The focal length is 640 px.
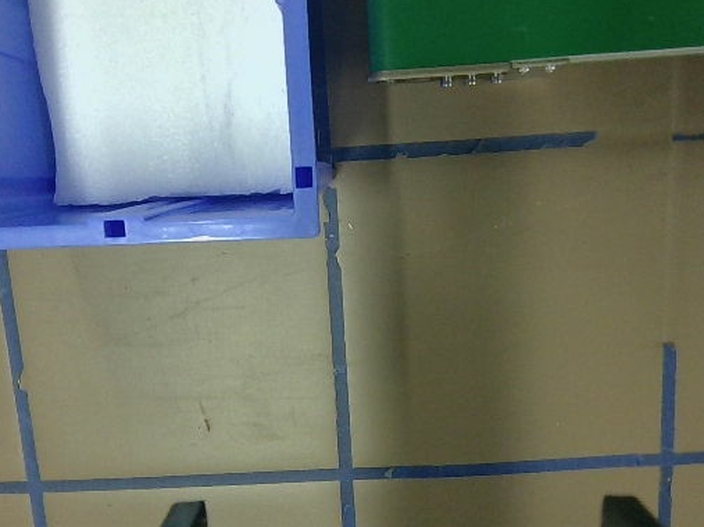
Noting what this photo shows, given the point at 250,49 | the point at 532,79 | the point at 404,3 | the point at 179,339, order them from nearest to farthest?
the point at 404,3 → the point at 250,49 → the point at 532,79 → the point at 179,339

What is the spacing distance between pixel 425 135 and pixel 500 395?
0.198m

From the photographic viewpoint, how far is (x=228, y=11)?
0.406 meters

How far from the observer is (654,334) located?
0.467 metres

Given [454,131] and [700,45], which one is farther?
[454,131]

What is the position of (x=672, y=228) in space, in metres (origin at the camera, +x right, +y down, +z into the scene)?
(0.226, -0.025, 0.455)

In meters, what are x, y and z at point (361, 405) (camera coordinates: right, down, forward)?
(0.007, 0.107, 0.479)

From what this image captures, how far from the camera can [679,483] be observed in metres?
0.484

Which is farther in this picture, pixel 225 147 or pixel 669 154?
pixel 669 154

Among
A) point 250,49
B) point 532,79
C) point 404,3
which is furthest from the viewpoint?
point 532,79

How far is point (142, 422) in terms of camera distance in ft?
1.587

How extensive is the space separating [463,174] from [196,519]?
1.167 ft

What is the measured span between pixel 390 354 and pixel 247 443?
0.129 metres

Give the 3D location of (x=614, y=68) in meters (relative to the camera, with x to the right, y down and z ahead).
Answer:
(0.177, -0.132, 0.440)

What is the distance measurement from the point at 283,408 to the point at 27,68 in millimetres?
286

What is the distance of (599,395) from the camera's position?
0.475 m

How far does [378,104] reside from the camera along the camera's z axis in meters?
0.445

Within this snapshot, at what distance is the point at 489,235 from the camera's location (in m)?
0.458

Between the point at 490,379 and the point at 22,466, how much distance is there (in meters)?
0.364

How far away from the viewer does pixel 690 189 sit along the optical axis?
1.480 feet

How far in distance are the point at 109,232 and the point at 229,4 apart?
0.576ft

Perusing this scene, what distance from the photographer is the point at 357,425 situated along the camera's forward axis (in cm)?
48.1

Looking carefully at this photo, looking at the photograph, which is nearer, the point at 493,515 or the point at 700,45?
the point at 700,45
